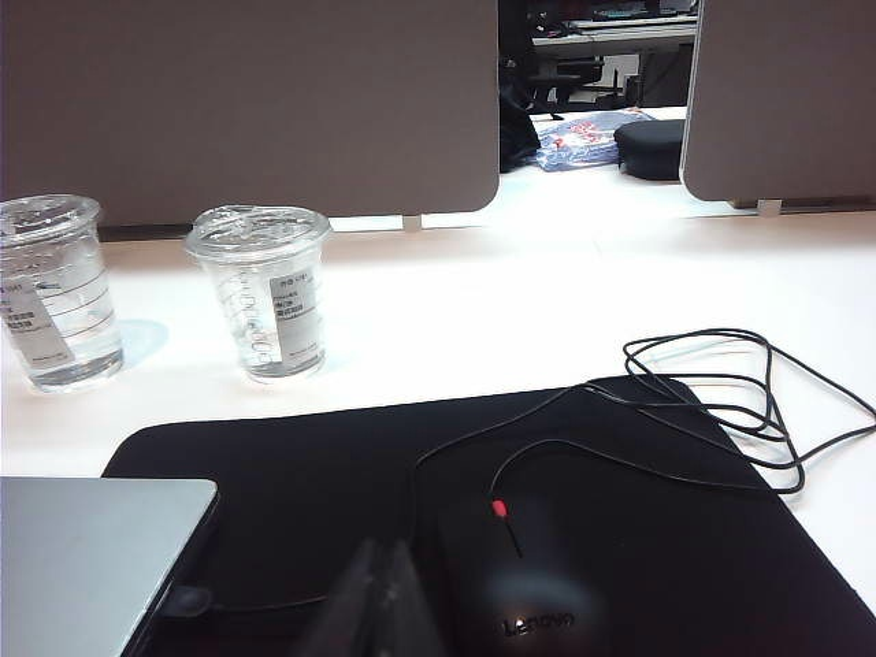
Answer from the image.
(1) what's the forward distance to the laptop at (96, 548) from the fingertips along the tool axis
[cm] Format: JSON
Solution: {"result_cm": 12.1}
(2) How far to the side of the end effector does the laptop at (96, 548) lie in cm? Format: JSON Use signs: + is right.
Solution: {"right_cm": -14.9}
